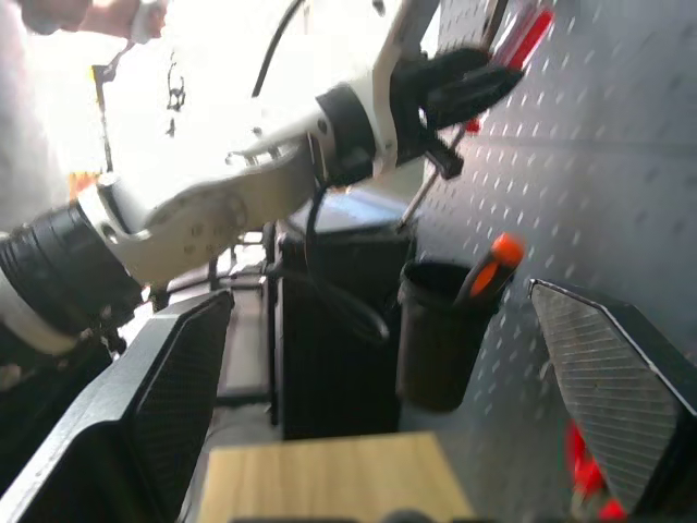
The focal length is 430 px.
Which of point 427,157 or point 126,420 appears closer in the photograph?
point 126,420

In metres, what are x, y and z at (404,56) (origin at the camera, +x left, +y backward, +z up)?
(-0.033, -0.223, 0.106)

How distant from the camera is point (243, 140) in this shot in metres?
0.22

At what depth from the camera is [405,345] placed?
0.38 m

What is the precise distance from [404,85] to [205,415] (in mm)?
198

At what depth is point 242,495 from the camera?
46.1 cm

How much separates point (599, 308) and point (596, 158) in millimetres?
249

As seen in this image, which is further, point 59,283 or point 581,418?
point 59,283

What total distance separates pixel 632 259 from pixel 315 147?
19.7cm

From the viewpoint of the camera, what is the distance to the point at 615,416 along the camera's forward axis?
2.91 inches

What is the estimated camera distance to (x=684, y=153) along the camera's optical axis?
0.22 m

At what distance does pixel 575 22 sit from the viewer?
30.7 cm

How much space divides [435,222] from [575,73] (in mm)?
338

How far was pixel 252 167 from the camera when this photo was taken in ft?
0.70

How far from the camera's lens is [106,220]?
205 millimetres

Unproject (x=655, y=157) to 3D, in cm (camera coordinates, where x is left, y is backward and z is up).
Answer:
(-17.6, -23.8, 5.7)

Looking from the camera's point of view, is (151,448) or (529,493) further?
(529,493)

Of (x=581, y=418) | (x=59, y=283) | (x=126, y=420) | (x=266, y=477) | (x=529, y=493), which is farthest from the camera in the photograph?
(x=266, y=477)

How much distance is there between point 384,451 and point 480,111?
0.43 metres

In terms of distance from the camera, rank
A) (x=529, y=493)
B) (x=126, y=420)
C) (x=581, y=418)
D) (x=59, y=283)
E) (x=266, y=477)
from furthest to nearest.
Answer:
1. (x=266, y=477)
2. (x=529, y=493)
3. (x=59, y=283)
4. (x=581, y=418)
5. (x=126, y=420)

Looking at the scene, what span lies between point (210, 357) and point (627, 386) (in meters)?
0.08

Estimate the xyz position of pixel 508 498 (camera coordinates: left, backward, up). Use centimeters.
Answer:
(-15.0, -38.2, -21.4)

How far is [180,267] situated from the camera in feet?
0.75
